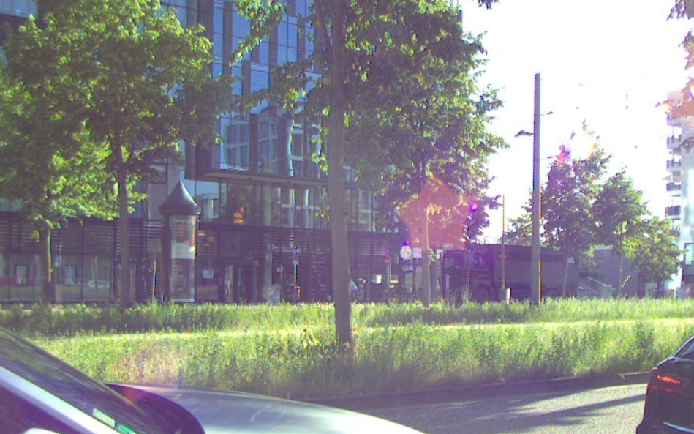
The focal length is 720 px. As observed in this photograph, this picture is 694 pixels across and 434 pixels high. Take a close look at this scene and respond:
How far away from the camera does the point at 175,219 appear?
95.7 ft

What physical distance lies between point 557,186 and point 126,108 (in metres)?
31.5

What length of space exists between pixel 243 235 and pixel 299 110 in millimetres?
39176

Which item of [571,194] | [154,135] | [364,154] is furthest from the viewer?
[571,194]

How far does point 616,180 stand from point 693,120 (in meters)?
14.5

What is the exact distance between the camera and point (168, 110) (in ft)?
61.6

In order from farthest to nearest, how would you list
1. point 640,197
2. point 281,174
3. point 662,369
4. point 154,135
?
1. point 281,174
2. point 640,197
3. point 154,135
4. point 662,369

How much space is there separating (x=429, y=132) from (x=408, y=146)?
343cm

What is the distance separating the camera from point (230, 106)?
921cm

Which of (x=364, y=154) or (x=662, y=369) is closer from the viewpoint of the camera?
(x=662, y=369)

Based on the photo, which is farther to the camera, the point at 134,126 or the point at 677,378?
the point at 134,126

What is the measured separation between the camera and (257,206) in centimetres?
4871

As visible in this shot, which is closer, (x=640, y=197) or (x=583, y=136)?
(x=640, y=197)

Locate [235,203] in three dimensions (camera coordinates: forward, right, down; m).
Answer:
(53.59, -8.31, -0.98)

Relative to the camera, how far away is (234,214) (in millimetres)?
51157

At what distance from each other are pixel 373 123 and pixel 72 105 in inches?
335

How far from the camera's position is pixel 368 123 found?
855 inches

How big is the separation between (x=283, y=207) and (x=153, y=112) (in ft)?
116

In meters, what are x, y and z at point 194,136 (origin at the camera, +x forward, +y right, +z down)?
(21.13, -4.44, -2.23)

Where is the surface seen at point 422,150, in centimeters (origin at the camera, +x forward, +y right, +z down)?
(2306, 235, -201)

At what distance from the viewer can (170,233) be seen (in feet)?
95.5

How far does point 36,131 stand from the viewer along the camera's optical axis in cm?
1757

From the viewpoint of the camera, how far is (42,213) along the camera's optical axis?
28.6m
